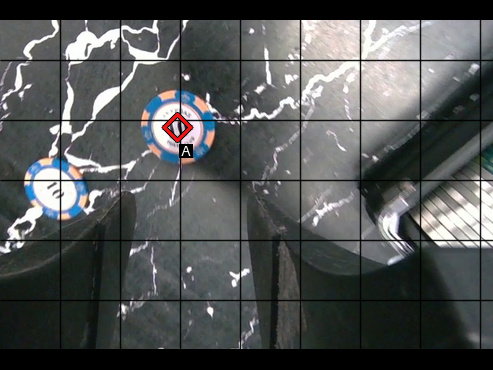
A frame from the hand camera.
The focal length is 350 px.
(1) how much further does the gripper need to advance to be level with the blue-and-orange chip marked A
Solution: 2.0 in
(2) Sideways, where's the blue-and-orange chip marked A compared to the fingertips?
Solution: left 0.3 in
